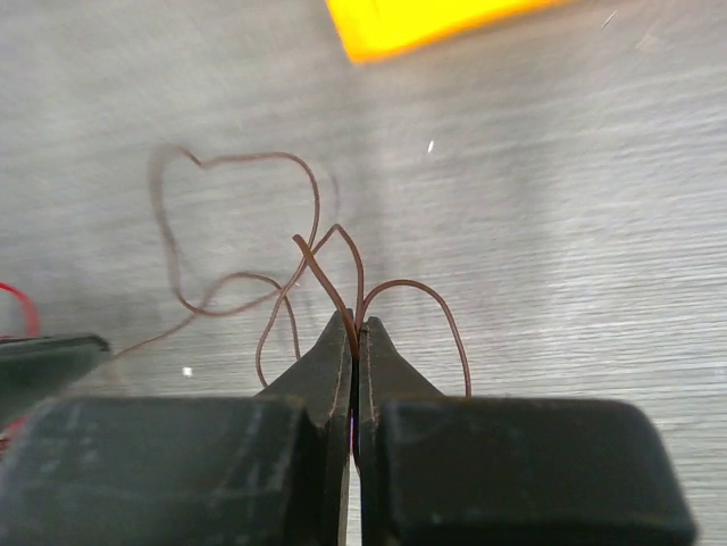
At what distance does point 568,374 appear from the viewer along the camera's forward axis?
20.7 cm

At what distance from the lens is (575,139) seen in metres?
0.191

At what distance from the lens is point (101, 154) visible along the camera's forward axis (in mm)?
233

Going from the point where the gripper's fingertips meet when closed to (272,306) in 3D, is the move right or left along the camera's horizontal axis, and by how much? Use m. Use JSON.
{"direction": "left", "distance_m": 0.045}

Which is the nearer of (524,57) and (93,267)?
(524,57)

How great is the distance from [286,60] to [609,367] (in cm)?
20.7

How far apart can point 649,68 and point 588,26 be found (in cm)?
3.0

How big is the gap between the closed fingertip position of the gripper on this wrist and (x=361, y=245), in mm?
72

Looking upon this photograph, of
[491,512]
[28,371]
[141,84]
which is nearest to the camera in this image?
[491,512]

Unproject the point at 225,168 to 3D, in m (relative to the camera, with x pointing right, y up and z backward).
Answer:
(-0.070, 0.052, -0.221)

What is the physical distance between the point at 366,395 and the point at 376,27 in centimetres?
14.0

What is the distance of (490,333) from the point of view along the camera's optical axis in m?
0.210

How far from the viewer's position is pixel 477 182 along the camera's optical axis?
20.1 cm

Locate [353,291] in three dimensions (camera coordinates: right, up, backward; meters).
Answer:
(-0.006, -0.009, -0.219)

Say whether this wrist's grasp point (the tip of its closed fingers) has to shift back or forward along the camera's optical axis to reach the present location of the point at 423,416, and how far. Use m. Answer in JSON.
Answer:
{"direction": "back", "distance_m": 0.115}

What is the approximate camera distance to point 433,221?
207 mm

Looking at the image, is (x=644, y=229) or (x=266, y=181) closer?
(x=644, y=229)

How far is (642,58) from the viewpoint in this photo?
0.181 metres

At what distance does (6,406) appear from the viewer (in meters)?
0.191

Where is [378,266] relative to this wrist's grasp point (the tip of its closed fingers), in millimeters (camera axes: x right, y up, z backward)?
(9, 21, -66)

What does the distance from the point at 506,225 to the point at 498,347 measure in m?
0.057

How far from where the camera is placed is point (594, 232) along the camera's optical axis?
0.195m

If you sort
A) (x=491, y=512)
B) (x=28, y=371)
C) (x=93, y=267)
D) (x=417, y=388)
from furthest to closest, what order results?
1. (x=93, y=267)
2. (x=28, y=371)
3. (x=417, y=388)
4. (x=491, y=512)

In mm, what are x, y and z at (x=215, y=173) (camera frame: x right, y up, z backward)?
(-75, 50, -223)

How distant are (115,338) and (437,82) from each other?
0.218 metres

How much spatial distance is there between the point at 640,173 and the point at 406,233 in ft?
0.339

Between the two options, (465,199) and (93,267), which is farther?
(93,267)
